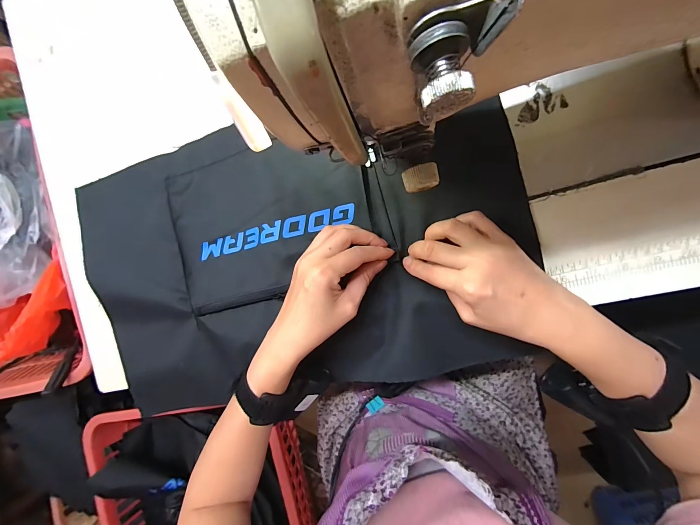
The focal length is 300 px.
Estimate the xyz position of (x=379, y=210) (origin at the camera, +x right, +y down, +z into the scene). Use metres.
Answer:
(0.030, -0.053, 0.310)

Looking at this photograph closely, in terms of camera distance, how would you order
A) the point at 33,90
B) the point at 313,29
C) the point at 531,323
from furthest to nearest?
the point at 33,90 → the point at 531,323 → the point at 313,29

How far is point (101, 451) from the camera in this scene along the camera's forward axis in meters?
0.558

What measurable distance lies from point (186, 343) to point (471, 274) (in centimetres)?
33.0

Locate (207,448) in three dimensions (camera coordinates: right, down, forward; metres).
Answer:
(-0.144, 0.188, 0.309)

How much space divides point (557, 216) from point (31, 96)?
2.099ft

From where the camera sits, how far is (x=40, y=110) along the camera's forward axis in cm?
39.9

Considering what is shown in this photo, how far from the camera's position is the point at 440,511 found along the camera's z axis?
10.73 inches

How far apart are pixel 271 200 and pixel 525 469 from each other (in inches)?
18.33

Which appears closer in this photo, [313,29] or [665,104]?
[313,29]

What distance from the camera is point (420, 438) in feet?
1.276

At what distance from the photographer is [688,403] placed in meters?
0.241

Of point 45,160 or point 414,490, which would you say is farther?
point 45,160

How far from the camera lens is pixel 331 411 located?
50.9 cm

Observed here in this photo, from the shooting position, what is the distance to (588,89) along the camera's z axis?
0.899 feet

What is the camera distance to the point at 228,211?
0.338m

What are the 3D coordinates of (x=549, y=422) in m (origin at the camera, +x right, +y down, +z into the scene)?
(0.662, 0.531, 1.010)

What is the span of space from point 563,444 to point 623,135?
108.2 cm

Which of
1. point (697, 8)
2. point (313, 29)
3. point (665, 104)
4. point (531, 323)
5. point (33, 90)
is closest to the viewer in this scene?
point (313, 29)

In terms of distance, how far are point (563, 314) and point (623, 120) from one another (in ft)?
0.617

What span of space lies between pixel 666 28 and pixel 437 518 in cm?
34.8

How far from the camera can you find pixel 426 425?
402mm

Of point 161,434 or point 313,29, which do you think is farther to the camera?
point 161,434
